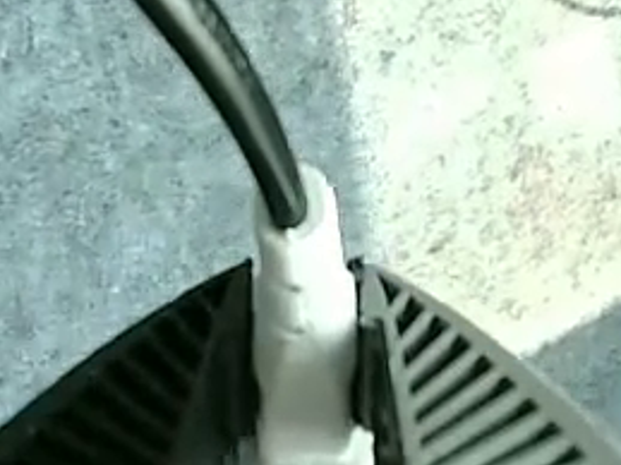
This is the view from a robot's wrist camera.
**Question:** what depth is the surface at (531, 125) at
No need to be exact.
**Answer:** Maybe 313 mm.

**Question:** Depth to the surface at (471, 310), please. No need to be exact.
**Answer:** Depth: 352 mm.

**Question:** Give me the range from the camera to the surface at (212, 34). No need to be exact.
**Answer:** 93 mm or so.

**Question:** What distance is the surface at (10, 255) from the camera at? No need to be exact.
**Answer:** I'd say 260 mm.

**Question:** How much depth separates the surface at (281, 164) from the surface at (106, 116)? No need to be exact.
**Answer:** It's 143 mm farther away.

